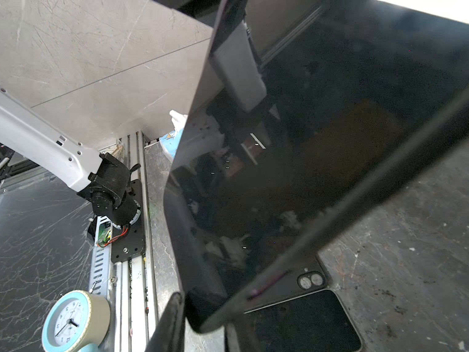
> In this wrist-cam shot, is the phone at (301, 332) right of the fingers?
Yes
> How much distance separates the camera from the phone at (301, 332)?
~283 millimeters
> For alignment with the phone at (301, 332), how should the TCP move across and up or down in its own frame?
130 millimeters to the right, then 208 millimeters down
